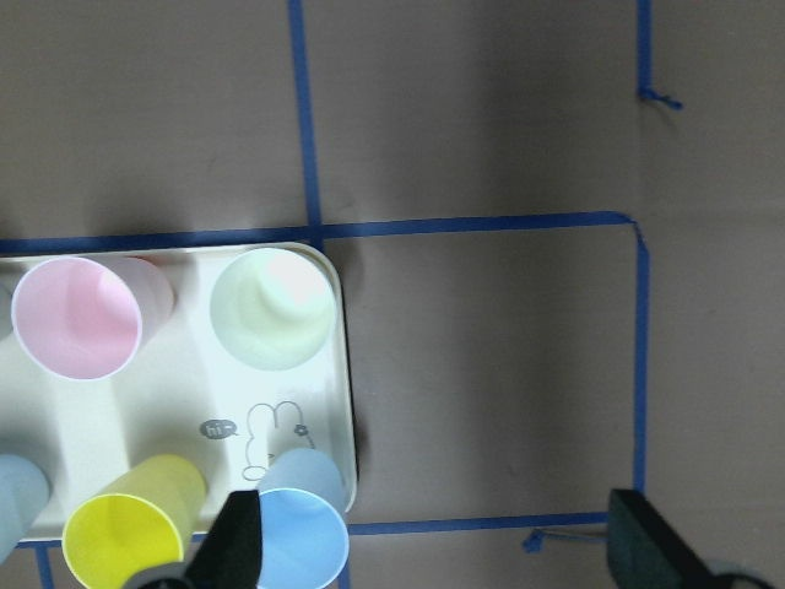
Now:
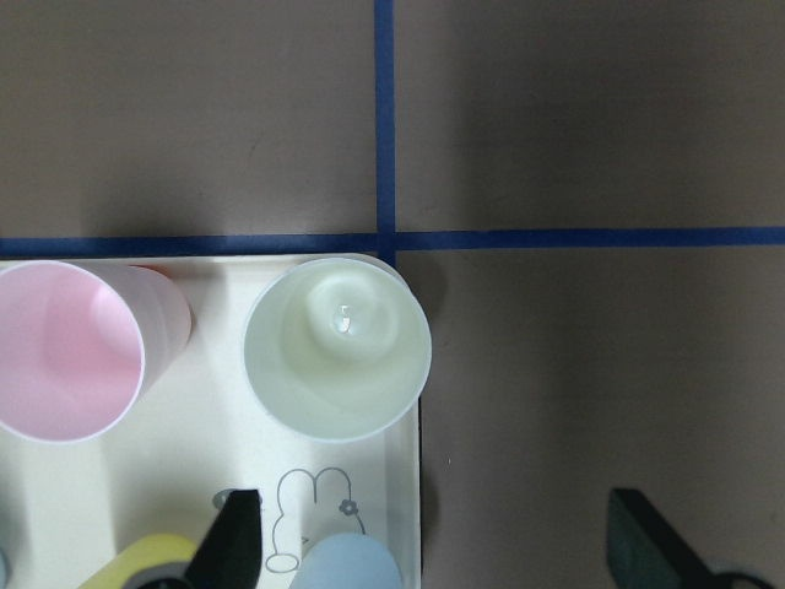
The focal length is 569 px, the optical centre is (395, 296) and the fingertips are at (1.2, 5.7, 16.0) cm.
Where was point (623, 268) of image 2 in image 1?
[492, 246]
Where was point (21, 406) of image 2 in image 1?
[54, 357]
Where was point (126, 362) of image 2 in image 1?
[127, 327]
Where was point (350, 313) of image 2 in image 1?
[289, 286]
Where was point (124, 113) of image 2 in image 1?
[111, 143]
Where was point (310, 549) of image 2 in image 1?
[274, 461]
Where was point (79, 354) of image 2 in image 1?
[91, 322]
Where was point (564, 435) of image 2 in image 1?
[457, 372]
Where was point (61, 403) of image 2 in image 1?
[81, 354]
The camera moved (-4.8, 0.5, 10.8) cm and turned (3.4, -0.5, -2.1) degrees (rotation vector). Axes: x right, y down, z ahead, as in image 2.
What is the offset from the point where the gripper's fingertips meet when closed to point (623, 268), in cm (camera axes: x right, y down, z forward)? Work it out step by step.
Match in image 1: (492, 246)
Lens distortion: small
Without the rotation = (492, 246) rotated by (-3.4, 0.5, 2.1) degrees = (498, 283)
Parallax in x = 498 - 623 = -125 px
Pixels from centre = 498 - 395 = 103 px
Depth = (focal length * move right - pixels from centre * move ahead) / parallax = (569 * (-4.8) - 103 * 10.8) / (-125) = (-2731.2 - 1112.4) / (-125) = -3843.6 / (-125) = 30.7 cm
Right of the camera = (x - centre x) * depth / focal length = (623 - 395) * 30.7 / 569 = 12.3 cm
Down from the camera = (y - centre y) * depth / focal length = (268 - 296) * 30.7 / 569 = -1.5 cm
Offset = (right, down, depth) - fingertips = (12.3, -1.5, 30.7) - (1.2, 5.7, 16.0) = (11.1, -7.2, 14.7) cm
Would the fingertips close on that exact spot? no
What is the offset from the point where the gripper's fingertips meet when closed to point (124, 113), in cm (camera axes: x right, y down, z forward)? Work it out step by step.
Match in image 1: (111, 143)
Lens distortion: small
Without the rotation = (111, 143) rotated by (-3.4, 0.5, 2.1) degrees = (126, 169)
Parallax in y = 169 - 113 = 56 px
Pixels from centre = 169 - 296 = -127 px
Depth = (focal length * move down - pixels from centre * move ahead) / parallax = (569 * 0.5 - (-127) * 10.8) / 56 = (284.5 - (-1371.6)) / 56 = 1656.1 / 56 = 29.6 cm
Right of the camera = (x - centre x) * depth / focal length = (124 - 395) * 29.6 / 569 = -14.1 cm
Down from the camera = (y - centre y) * depth / focal length = (113 - 296) * 29.6 / 569 = -9.5 cm
Offset = (right, down, depth) - fingertips = (-14.1, -9.5, 29.6) - (1.2, 5.7, 16.0) = (-15.3, -15.2, 13.6) cm
Would the fingertips close on that exact spot? no
